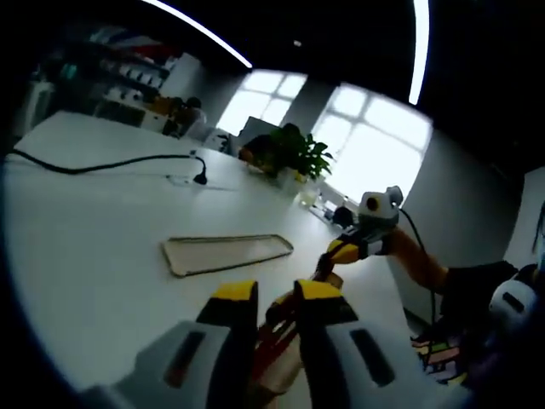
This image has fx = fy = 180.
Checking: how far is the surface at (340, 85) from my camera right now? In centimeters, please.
244.1 cm

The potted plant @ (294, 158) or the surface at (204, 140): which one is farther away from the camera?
The surface at (204, 140)

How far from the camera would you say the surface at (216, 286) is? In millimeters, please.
167 mm

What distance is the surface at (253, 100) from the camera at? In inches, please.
131.0 in

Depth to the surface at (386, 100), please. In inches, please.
82.0 in

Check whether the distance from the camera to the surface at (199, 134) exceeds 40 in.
Yep

